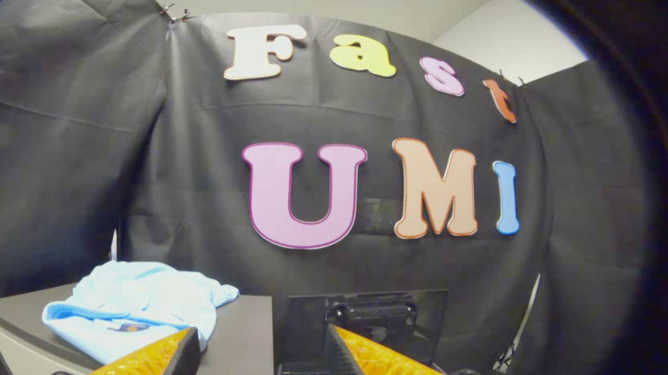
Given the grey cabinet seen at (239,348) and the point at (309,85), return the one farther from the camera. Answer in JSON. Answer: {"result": "point at (309,85)"}
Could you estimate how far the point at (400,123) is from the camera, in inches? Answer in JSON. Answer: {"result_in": 29.1}
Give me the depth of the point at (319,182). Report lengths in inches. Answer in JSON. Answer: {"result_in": 25.5}
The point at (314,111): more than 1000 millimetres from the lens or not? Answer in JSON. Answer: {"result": false}
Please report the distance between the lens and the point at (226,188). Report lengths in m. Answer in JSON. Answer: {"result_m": 0.594}
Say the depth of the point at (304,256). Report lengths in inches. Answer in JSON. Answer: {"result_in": 23.6}
